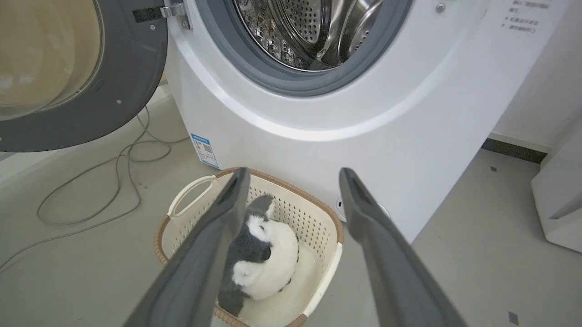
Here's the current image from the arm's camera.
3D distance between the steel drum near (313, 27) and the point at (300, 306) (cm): 71.4
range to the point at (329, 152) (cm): 41.2
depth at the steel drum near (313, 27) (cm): 65.9
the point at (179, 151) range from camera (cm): 79.1
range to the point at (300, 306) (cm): 40.6
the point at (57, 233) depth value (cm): 55.6
